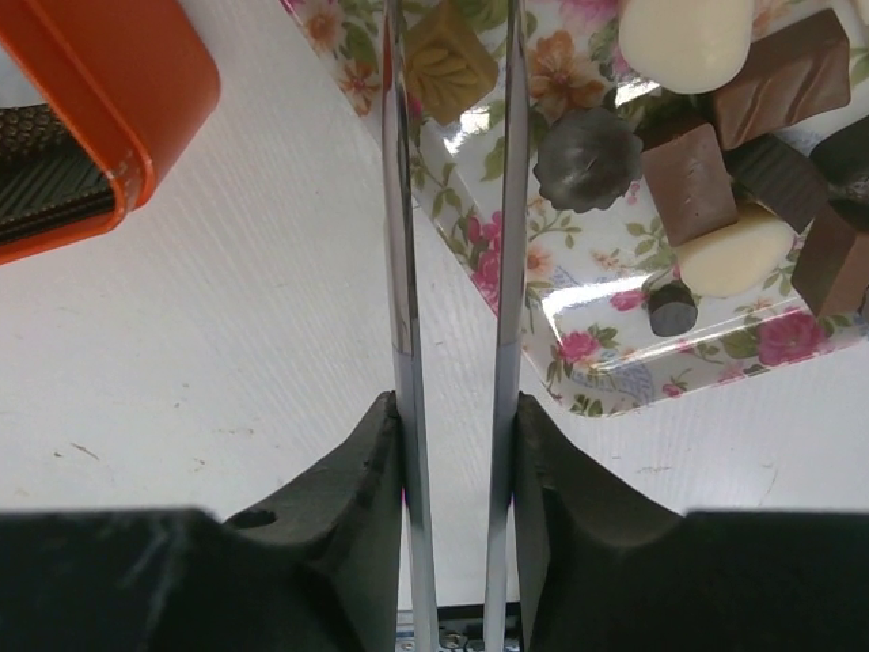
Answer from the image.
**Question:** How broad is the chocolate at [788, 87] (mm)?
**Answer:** About 23 millimetres.

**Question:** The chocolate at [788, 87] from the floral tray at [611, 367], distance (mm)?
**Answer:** About 128 millimetres.

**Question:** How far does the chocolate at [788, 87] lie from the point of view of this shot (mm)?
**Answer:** About 148 millimetres.

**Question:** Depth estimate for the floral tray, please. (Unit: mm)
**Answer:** About 248 millimetres.

